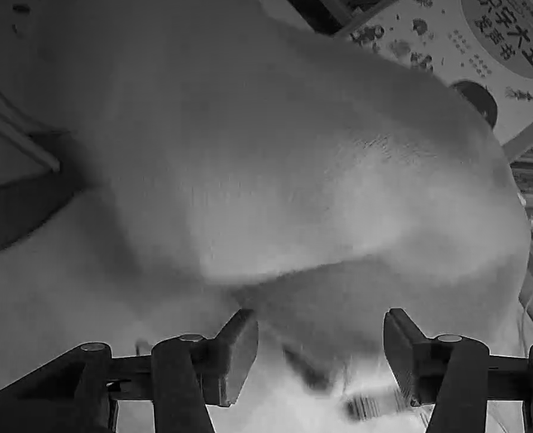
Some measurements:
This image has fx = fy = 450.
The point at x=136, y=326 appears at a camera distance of 5.7 inches.
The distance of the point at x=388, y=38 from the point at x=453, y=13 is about 3.4 inches.
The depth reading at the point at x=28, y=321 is 4.7 inches.
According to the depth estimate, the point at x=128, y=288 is 6.0 inches from the camera.
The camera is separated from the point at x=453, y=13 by 17.7 inches.
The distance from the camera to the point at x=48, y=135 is 6.4 inches.
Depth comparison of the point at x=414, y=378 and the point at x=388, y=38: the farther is the point at x=388, y=38.
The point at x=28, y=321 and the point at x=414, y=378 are 4.3 inches apart.
